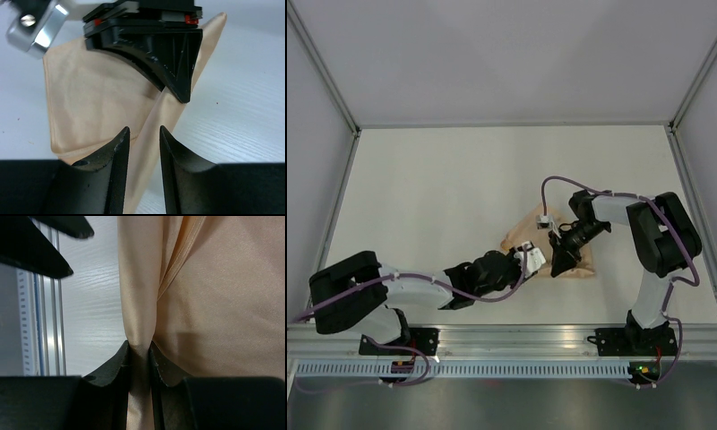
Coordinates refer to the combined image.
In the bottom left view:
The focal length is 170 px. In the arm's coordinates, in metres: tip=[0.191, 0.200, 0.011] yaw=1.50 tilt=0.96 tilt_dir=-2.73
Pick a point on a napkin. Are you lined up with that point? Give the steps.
Napkin: at (213, 305)
Spot straight below the gripper: (144, 346)
Error right in the picture ≈ 0.058 m
Error up in the picture ≈ 0.034 m
Picture right, in the arm's axes = (cos(yaw), sin(yaw)) = (cos(1.50), sin(1.50)) = (0.071, 0.997)
Picture up, in the arm's axes = (-sin(yaw), cos(yaw)) = (-0.997, 0.071)
Move = error right × picture right + error up × picture up = 0.058 × (0.071, 0.997) + 0.034 × (-0.997, 0.071) = (-0.030, 0.060) m
New position = tip + move = (0.191, 0.200) + (-0.030, 0.060) = (0.161, 0.260) m
Length of the move = √((-0.030)² + 0.060²) = 0.067 m
Lined up (within 0.02 m)? 0.067 ≥ 0.02, so no
